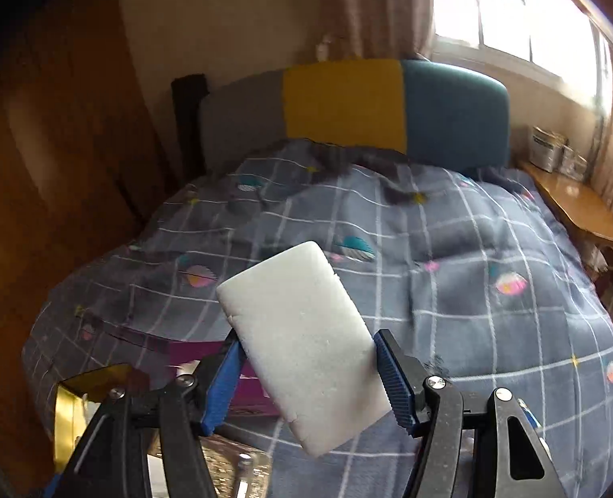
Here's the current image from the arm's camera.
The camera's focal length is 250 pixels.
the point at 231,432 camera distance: 255 mm
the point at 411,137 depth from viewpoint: 658 mm
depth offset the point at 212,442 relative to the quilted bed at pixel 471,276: -185 mm
